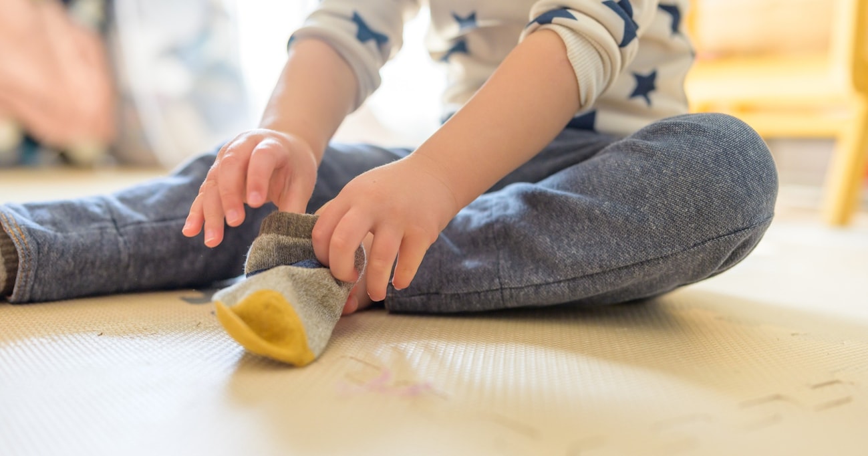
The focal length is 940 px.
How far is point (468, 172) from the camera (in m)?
0.748
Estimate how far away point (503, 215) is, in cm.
83.4
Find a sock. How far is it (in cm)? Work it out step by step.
Location: (284, 293)
Endpoints: (272, 358), (299, 214)
Size in the image = sqrt((299 - 272)^2 + (358 - 214)^2) = 147 px
Actual size ≈ 10.0 cm
Distance = focal length * actual size / size in the image = 940 * 10.0 / 147 = 63.9 cm
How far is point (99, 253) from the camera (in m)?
0.839
